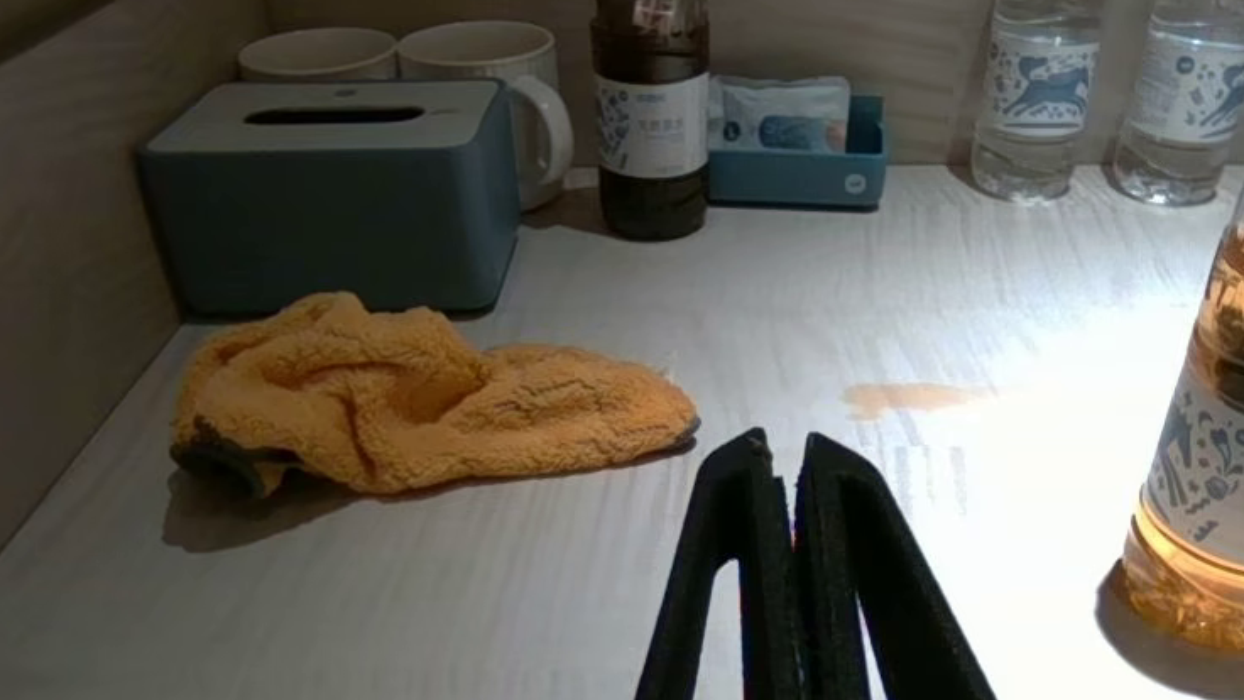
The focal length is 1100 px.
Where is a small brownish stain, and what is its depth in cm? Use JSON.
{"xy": [874, 399], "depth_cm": 50.5}
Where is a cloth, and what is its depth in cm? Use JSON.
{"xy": [333, 391], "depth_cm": 43.7}
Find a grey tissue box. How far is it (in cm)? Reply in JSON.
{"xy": [325, 188], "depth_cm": 52.2}
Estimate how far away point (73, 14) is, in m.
0.49
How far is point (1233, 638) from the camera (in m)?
0.37
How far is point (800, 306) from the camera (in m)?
0.57
